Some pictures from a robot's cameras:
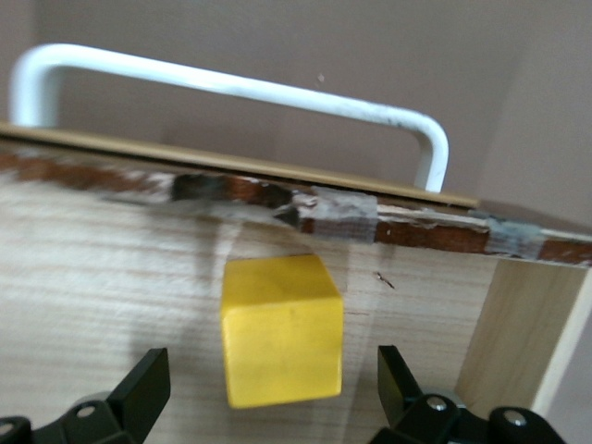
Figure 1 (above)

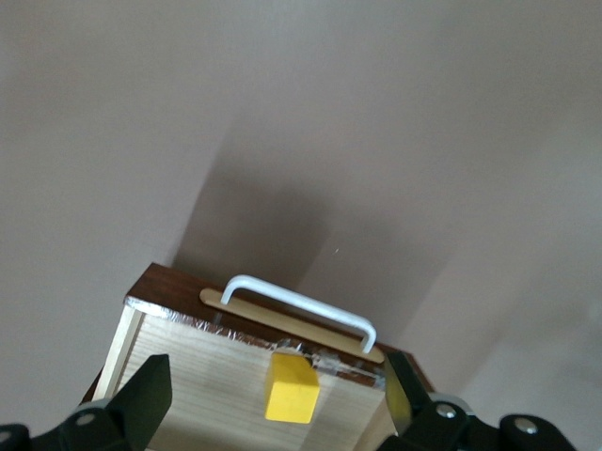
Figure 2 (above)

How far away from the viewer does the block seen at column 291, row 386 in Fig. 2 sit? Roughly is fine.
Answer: 35cm.
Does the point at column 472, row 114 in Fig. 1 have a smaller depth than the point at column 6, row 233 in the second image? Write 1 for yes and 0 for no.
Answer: 1
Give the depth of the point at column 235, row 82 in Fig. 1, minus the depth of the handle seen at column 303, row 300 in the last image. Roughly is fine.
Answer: -23cm.
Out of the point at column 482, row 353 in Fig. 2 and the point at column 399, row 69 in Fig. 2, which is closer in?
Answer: The point at column 399, row 69 in Fig. 2.
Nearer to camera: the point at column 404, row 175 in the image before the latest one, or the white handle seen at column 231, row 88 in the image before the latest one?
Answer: The white handle seen at column 231, row 88 in the image before the latest one.
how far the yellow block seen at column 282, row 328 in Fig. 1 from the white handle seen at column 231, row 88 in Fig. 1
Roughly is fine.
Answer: 9cm.
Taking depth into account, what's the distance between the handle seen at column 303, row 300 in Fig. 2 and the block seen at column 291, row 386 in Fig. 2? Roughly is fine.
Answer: 8cm.
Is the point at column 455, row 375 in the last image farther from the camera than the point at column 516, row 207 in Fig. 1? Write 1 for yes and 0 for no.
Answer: 1
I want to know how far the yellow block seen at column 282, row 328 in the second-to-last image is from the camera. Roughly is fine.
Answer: 13cm.
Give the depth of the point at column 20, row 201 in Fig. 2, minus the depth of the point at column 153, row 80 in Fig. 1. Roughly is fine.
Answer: 20cm.
